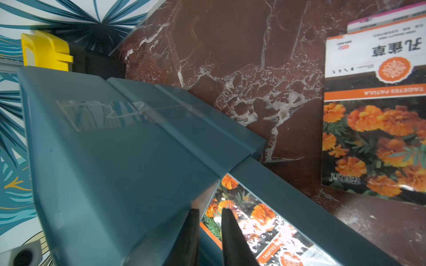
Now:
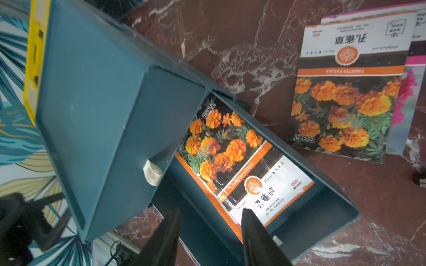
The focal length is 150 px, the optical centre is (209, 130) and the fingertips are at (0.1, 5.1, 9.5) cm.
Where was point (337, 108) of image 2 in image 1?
[388, 140]
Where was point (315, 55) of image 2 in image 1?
[346, 74]
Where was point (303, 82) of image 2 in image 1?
[333, 108]
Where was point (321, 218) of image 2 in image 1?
out of view
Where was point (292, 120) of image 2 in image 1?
[324, 155]
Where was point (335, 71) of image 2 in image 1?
[378, 92]
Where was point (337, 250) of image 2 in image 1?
out of view
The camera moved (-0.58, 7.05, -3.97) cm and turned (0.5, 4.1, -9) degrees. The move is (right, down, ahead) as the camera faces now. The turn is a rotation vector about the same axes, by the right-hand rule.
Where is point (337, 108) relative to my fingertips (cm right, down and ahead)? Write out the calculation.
Same point in image 1: (388, 140)
Lens distortion: small
Corrected for the turn = (388, 140) rotated by (-0.5, -4.1, 9) degrees = (361, 166)
Parallax in y = 166 - 108 = 58 px
Pixels from centre = 166 - 130 = 36 px
Depth = (focal length * move down - pixels from centre * move ahead) / parallax = (150 * 7.05 - 36 * (-3.97)) / 58 = (1057.5 - (-142.92)) / 58 = 1200.42 / 58 = 20.7 cm
Right of the camera = (x - centre x) * depth / focal length = (337 - 209) * 20.7 / 150 = 17.7 cm
Down from the camera = (y - centre y) * depth / focal length = (108 - 130) * 20.7 / 150 = -3.0 cm
Offset = (right, down, depth) - fingertips = (17.7, -3.0, 20.7) - (0.1, 5.1, 9.5) = (17.6, -8.1, 11.2) cm
Between the fingers? no
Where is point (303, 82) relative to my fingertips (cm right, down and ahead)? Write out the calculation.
Same point in image 1: (333, 108)
Lens distortion: small
Corrected for the turn = (333, 108) rotated by (-0.5, -4.1, 9) degrees = (318, 128)
Parallax in y = 128 - 82 = 46 px
Pixels from centre = 128 - 130 = -2 px
Depth = (focal length * move down - pixels from centre * move ahead) / parallax = (150 * 7.05 - (-2) * (-3.97)) / 46 = (1057.5 - 7.94) / 46 = 1049.56 / 46 = 22.8 cm
Right of the camera ~ 14.3 cm
Down from the camera ~ -6.9 cm
Offset = (right, down, depth) - fingertips = (14.3, -6.9, 22.8) - (0.1, 5.1, 9.5) = (14.2, -12.0, 13.3) cm
Between the fingers? no
